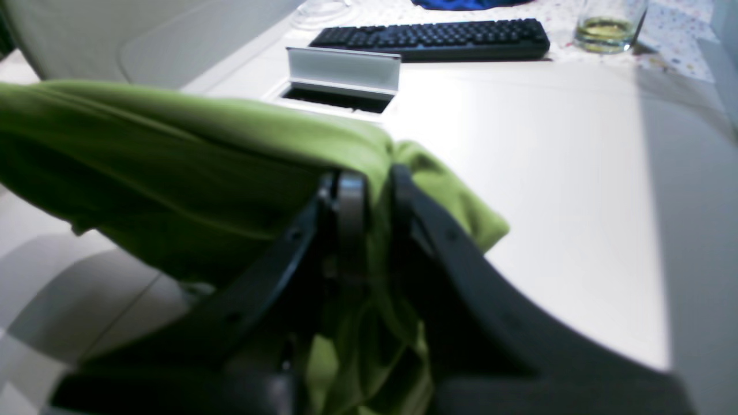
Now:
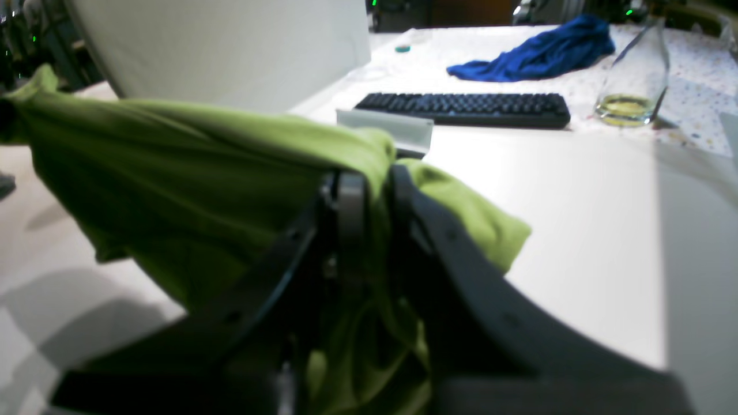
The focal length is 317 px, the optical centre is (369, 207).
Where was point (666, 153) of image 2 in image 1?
[648, 81]
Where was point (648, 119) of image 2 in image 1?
[628, 44]
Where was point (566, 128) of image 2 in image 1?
[544, 57]
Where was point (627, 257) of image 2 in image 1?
[616, 195]
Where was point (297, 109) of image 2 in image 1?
[245, 51]
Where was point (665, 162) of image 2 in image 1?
[648, 90]
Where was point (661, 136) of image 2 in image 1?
[642, 62]
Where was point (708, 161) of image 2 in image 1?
[690, 88]
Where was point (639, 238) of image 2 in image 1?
[627, 174]
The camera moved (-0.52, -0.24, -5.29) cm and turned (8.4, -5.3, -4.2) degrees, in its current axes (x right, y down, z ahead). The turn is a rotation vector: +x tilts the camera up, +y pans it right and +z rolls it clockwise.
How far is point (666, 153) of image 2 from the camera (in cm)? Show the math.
Same point in image 1: (648, 81)
Lens distortion: small
Corrected for the turn = (648, 81) rotated by (-8.4, 5.3, 4.2) degrees = (698, 146)
Disparity in x = 698 - 666 = 32 px
Pixels from centre = 698 - 369 = 329 px
Depth = (focal length × move right - pixels from centre × move ahead) / disparity = (317 × (-0.52) - 329 × (-5.29)) / 32 = (-164.84 - (-1740.41)) / 32 = 1575.57 / 32 = 49.2 cm
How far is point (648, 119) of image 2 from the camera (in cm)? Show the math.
Same point in image 1: (628, 44)
Lens distortion: small
Corrected for the turn = (628, 44) rotated by (-8.4, 5.3, 4.2) degrees = (673, 108)
Disparity in x = 673 - 648 = 25 px
Pixels from centre = 673 - 369 = 304 px
Depth = (focal length × move right - pixels from centre × move ahead) / disparity = (317 × (-0.52) - 304 × (-5.29)) / 25 = (-164.84 - (-1608.16)) / 25 = 1443.32 / 25 = 57.7 cm
